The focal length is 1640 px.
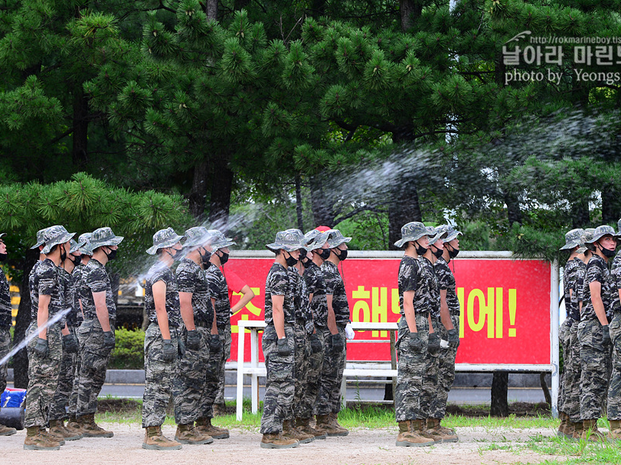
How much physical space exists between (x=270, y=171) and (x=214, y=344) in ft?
26.7

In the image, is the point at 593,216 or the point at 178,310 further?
the point at 593,216

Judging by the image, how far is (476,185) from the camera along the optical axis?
989 inches

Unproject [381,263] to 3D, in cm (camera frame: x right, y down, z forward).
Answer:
(109, 48, 2518)

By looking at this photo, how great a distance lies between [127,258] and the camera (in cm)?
2847

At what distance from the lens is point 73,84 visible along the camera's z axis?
27605mm

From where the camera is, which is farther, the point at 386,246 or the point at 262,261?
the point at 386,246

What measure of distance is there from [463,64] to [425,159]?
1.68m

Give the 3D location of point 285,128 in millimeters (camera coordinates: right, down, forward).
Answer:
(-377, -1548, 24529)

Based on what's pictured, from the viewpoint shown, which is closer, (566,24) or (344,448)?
(344,448)

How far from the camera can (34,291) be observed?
1725 centimetres

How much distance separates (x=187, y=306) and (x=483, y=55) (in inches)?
361

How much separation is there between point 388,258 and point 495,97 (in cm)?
324

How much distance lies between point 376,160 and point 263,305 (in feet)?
10.4

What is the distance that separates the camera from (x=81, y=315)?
19732 mm

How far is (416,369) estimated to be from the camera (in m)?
16.9

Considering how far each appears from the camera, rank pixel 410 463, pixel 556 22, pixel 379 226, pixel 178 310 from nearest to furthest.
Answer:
pixel 410 463
pixel 178 310
pixel 556 22
pixel 379 226

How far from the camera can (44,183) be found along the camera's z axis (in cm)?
2714

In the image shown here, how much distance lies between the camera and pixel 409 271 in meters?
16.9

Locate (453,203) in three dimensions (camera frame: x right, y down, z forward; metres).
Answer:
(2.31, -0.48, 26.52)

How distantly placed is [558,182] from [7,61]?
8.76 metres

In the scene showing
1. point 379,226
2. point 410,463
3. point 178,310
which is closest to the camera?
point 410,463

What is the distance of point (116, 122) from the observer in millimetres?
25519
